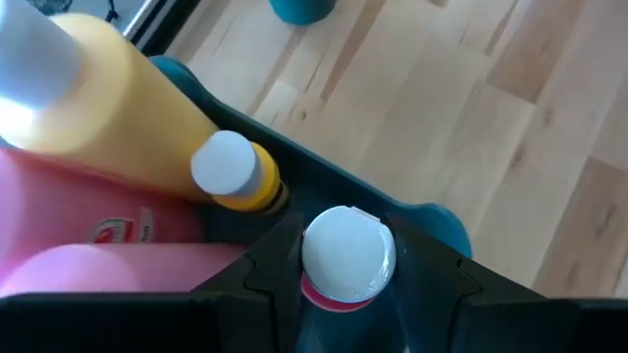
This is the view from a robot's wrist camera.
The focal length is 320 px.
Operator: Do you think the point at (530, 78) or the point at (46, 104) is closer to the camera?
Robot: point at (46, 104)
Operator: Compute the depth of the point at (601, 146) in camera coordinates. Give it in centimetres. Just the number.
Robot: 21.7
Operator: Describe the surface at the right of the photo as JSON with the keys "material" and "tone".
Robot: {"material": "wood or wood-look planks", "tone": "light brown"}
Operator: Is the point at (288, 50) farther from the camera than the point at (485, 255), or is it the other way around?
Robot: point at (288, 50)
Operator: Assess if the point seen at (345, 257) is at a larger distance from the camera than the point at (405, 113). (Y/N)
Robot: N
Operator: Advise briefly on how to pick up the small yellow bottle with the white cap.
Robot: Grip it gently around its sides
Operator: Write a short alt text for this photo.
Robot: Gripper over a teal tray of colourful bottles
